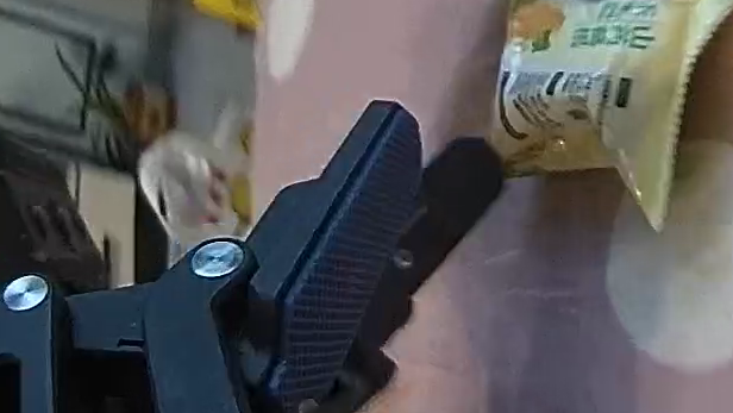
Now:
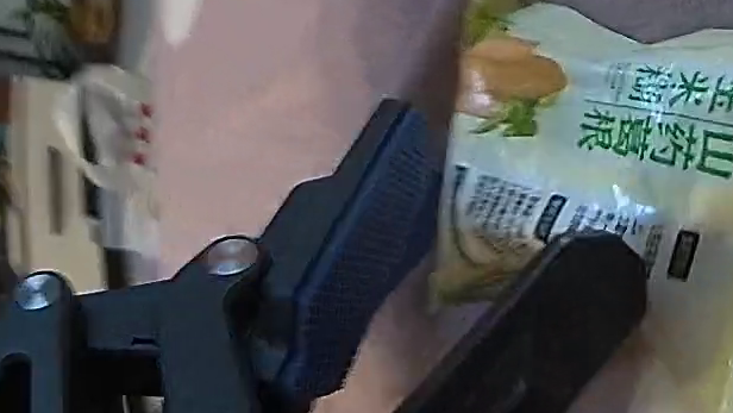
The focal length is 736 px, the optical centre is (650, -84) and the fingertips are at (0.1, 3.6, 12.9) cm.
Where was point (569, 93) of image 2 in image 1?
[567, 23]
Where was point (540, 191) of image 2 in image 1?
[550, 71]
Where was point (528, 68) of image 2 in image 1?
[546, 16]
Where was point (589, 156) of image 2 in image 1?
[576, 49]
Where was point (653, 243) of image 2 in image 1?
[606, 85]
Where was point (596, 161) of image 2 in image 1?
[580, 50]
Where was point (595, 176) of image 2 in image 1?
[578, 58]
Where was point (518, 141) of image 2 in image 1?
[539, 52]
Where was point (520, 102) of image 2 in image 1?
[541, 34]
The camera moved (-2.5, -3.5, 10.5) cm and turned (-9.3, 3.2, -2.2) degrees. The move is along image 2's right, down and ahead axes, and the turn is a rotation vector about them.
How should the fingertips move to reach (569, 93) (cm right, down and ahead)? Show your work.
Match in image 1: (567, 23)
Lens distortion: small
Corrected for the turn = (567, 23) rotated by (9.3, -3.2, 2.2) degrees = (524, -101)
Parallax in y = -101 − 93 = -194 px
Pixels from centre = -101 − (-84) = -17 px
Depth = (focal length × move down − pixels from centre × move ahead) / parallax = (736 × (-3.5) − (-17) × 10.5) / (-194) = (-2576 − (-178.5)) / (-194) = -2397.5 / (-194) = 12.4 cm
Right of the camera = (x − centre x) × depth / focal length = (569 − 650) × 12.4 / 736 = -1.4 cm
Down from the camera = (y − centre y) × depth / focal length = (93 − (-84)) × 12.4 / 736 = 3.0 cm
Offset = (right, down, depth) − fingertips = (-1.4, 3.0, 12.4) − (0.1, 3.6, 12.9) = (-1.5, -0.6, -0.5) cm
If I closed now, would that point be between the fingertips? yes
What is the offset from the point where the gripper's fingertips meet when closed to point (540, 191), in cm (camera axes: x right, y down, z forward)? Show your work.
Match in image 1: (550, 71)
Lens distortion: significant, but it mostly cancels in the depth
Corrected for the turn = (550, 71) rotated by (9.3, -3.2, 2.2) degrees = (507, -54)
Parallax in y = -54 − 191 = -245 px
Pixels from centre = -54 − (-84) = 30 px
Depth = (focal length × move down − pixels from centre × move ahead) / parallax = (736 × (-3.5) − 30 × 10.5) / (-245) = (-2576 − 315) / (-245) = -2891 / (-245) = 11.8 cm
Right of the camera ≈ -1.9 cm
Down from the camera ≈ 4.7 cm
Offset = (right, down, depth) − fingertips = (-1.9, 4.7, 11.8) − (0.1, 3.6, 12.9) = (-2.0, 1.1, -1.1) cm
If I closed now, would that point be between the fingertips? yes
